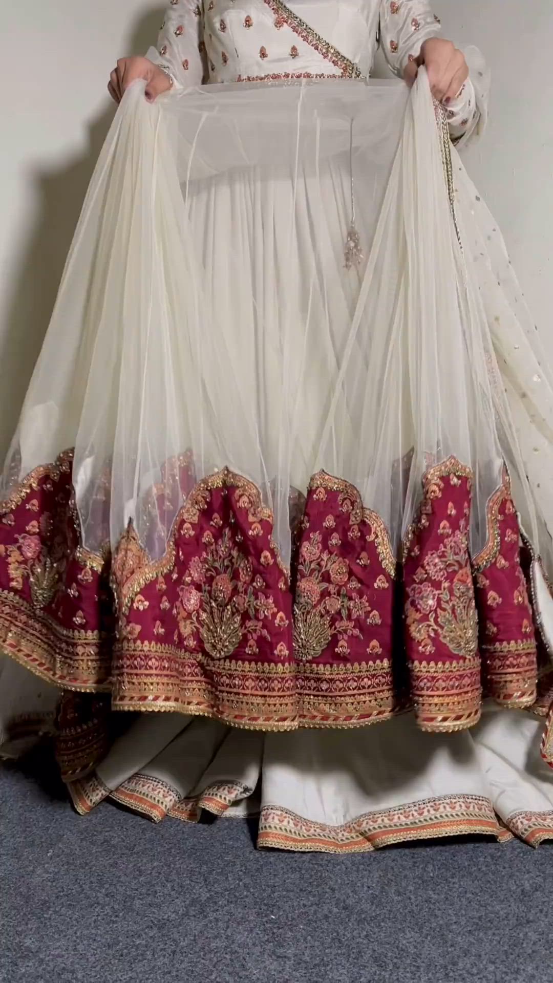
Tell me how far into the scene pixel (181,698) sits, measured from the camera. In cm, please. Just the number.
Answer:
169.3
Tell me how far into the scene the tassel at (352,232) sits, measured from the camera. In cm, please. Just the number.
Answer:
180.2
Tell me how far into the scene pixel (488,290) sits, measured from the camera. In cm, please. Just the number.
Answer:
185.5
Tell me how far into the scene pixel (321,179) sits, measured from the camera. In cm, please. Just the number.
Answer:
183.6
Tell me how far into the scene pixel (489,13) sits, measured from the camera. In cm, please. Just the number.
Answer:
220.9
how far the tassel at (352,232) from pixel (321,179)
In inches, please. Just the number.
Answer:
4.1
